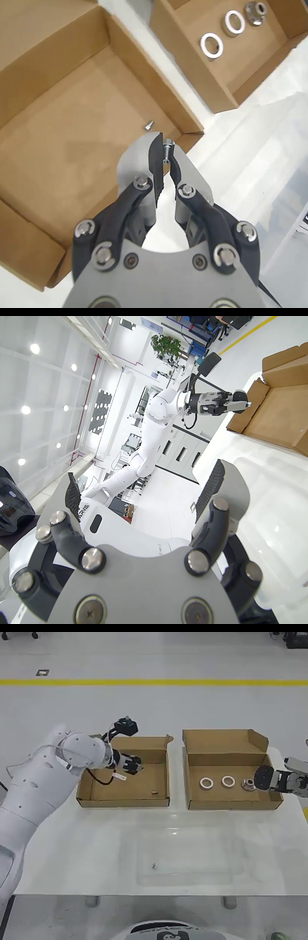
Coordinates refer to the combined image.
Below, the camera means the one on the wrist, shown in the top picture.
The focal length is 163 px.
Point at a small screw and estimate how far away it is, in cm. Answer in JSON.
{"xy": [167, 146], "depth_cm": 13.3}
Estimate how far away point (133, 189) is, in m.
0.09
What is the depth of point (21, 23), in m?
0.22
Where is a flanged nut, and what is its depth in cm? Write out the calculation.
Pixel: (255, 12)
Opposite edges: (253, 25), (257, 2)
Span in the image = sqrt((257 - 253)^2 + (25 - 2)^2) = 23 px
Actual span: about 4.8 cm
Distance from the camera = focal length * actual span / span in the image = 163 * 4.8 / 23 = 34.0 cm
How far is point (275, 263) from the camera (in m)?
0.41
